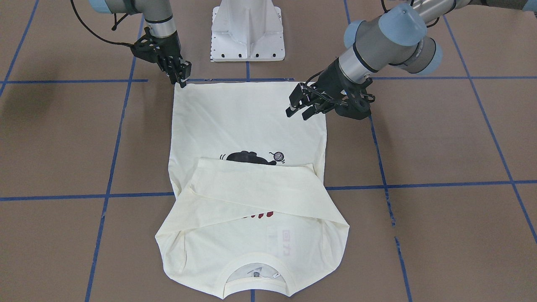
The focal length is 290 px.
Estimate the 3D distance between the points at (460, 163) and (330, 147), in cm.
41.0
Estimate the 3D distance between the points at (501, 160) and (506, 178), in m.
0.066
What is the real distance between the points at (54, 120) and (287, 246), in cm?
80.4
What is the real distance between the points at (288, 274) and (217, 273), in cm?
18.0
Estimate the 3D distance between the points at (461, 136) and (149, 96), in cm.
102.8
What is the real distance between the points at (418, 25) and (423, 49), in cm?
8.0
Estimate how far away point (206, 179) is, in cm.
82.3
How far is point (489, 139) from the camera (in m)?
0.947
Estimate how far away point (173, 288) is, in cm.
72.2
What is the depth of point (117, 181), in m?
0.826
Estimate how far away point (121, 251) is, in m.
0.752
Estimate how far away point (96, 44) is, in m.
1.022
